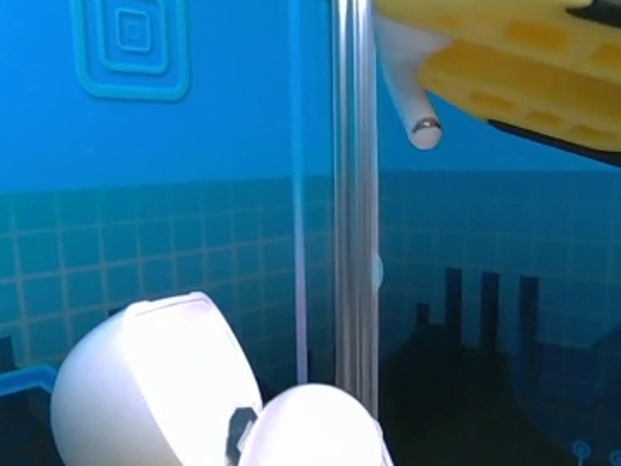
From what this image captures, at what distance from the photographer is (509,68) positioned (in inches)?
5.33

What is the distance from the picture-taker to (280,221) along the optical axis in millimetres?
736

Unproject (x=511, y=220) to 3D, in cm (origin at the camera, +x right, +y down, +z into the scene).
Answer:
(20.4, -1.2, 68.8)

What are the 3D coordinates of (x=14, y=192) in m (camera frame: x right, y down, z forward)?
(-0.229, -0.031, 0.519)

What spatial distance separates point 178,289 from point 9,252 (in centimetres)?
16.7

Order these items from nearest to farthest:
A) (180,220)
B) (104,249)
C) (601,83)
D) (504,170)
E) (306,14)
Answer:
1. (601,83)
2. (104,249)
3. (180,220)
4. (504,170)
5. (306,14)

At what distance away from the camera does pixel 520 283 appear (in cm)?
68.8

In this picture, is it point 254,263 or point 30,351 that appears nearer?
point 30,351

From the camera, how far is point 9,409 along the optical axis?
518mm

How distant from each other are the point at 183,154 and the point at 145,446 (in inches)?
23.39

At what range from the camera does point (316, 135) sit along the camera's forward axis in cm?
77.1

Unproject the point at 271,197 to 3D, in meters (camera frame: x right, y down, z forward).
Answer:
(-0.042, -0.037, 0.723)

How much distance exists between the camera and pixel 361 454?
0.068 m

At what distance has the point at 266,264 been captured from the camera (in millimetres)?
724

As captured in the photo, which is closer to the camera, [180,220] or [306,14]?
[180,220]

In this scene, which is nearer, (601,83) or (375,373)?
(601,83)

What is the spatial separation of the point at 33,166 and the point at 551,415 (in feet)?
1.780

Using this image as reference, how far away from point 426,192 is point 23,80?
1.393 ft

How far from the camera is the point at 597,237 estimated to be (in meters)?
0.632

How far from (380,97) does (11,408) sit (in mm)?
502

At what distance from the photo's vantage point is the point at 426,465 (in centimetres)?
78.6

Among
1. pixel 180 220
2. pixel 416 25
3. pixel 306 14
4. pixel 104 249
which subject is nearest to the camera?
pixel 416 25

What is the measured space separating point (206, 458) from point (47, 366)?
0.528 m
